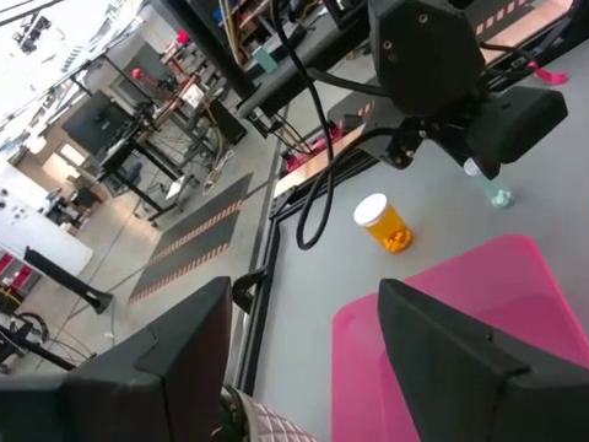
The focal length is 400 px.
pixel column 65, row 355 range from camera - 129.4 inches
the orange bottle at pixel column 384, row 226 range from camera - 18.5 inches
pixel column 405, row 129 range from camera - 13.0 inches
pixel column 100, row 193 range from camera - 188.7 inches
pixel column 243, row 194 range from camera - 135.5 inches
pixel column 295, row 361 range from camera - 19.2 inches
